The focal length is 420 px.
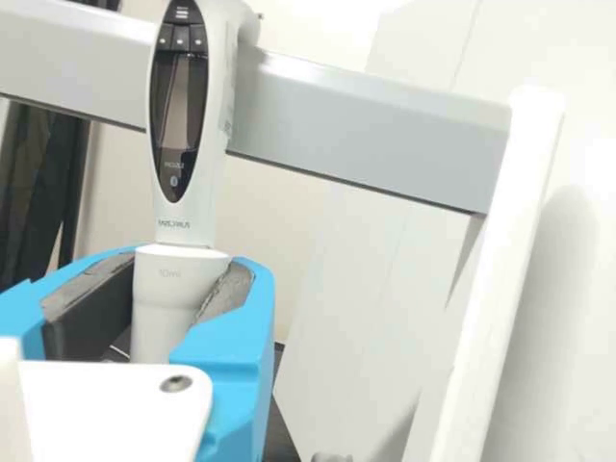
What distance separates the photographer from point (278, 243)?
1049 millimetres

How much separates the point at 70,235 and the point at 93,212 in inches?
3.20

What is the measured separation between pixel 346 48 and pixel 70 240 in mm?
819

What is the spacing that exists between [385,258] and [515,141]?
0.556 feet

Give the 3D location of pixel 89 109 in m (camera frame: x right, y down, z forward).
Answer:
(-0.103, -0.056, 0.195)

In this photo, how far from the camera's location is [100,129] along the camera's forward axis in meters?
1.020

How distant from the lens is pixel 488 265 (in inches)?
7.04

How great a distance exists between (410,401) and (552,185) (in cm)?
16.1

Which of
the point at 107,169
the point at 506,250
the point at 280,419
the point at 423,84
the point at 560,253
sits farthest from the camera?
the point at 107,169

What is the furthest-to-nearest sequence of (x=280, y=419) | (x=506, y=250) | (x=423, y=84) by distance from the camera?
(x=280, y=419) → (x=423, y=84) → (x=506, y=250)

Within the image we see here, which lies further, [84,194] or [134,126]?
[84,194]

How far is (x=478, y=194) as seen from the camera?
7.28 inches

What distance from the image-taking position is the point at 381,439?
11.82 inches

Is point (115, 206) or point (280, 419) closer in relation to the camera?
point (280, 419)

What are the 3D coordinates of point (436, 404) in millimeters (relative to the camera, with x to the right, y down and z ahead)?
(54, 76, 183)

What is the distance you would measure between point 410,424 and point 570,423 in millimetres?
104

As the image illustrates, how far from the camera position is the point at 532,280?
22.5 cm

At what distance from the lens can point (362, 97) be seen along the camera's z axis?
18.6 cm

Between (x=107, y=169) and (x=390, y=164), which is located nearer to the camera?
(x=390, y=164)

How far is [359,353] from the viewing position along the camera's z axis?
0.346 meters

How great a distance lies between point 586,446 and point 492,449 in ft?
0.178

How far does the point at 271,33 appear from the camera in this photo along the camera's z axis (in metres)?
0.971

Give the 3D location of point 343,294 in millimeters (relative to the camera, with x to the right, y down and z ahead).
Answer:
(29, 60, 392)
